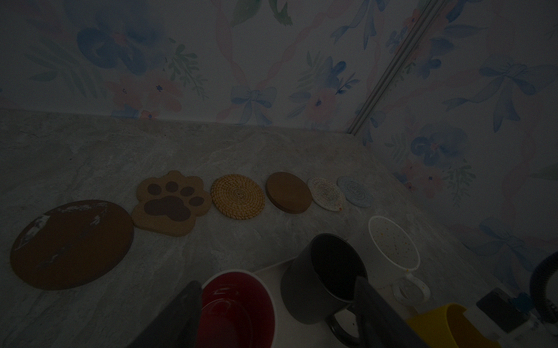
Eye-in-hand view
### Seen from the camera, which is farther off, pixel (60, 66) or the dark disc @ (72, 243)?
pixel (60, 66)

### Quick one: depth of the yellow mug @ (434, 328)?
9.8 in

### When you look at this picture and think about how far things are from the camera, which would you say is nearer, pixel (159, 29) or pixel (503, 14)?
pixel (159, 29)

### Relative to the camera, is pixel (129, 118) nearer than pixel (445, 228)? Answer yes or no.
yes

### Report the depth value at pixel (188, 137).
17.9 in

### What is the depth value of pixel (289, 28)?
19.2 in

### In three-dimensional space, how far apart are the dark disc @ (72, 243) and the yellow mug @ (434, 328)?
18.2 in

